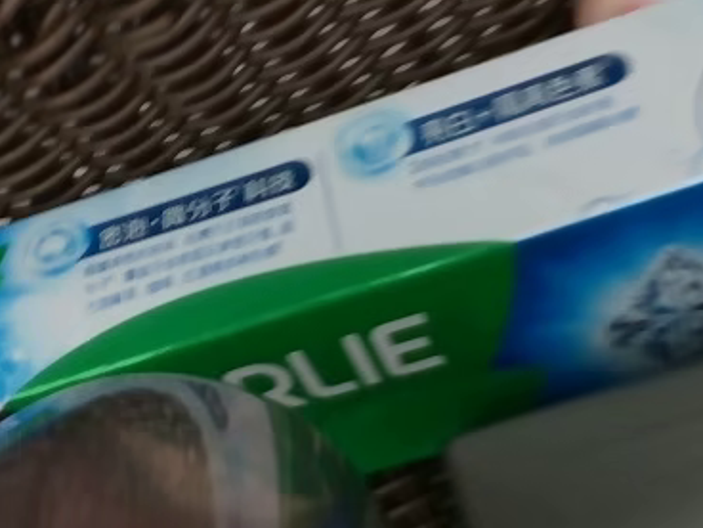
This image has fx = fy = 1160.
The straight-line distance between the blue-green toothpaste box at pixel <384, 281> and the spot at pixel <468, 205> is 0.020 m.
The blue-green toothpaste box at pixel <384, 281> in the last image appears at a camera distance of 0.199 m.
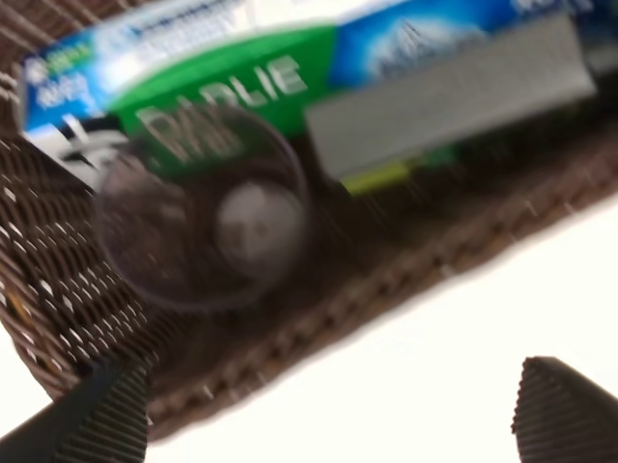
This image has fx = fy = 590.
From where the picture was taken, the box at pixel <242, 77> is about 0.228 m away.
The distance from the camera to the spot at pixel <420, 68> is 0.221 m.
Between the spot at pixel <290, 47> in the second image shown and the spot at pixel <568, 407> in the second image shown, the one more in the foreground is the spot at pixel <568, 407> in the second image shown.
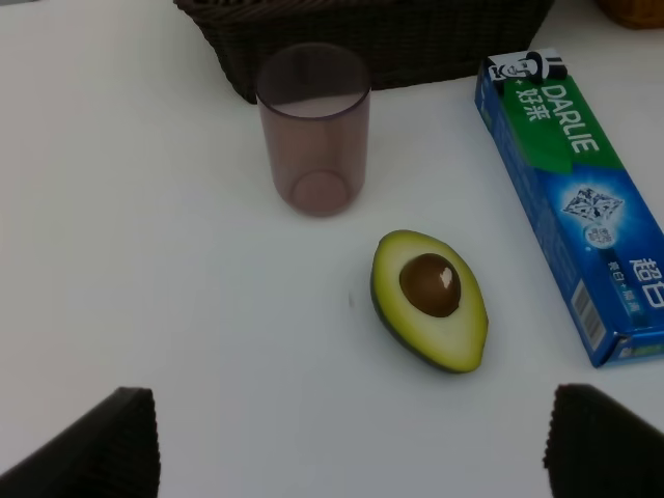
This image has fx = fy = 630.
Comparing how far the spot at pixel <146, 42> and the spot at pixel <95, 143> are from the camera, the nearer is the spot at pixel <95, 143>.
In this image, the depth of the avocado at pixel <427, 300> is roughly 0.347 m.
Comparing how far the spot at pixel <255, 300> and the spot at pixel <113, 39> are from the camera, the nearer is the spot at pixel <255, 300>.
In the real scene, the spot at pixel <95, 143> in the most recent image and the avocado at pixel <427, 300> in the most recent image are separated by 0.274 m, point to point.
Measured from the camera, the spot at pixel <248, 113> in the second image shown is 0.245 m away.
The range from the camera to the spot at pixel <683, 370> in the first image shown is 0.197 m.
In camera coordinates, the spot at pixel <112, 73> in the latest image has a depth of 0.513 m.
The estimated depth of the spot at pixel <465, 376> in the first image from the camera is 0.221 m.
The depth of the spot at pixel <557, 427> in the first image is 0.196 m.
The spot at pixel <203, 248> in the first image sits 0.212 m from the camera.
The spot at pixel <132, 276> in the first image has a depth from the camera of 0.213 m.
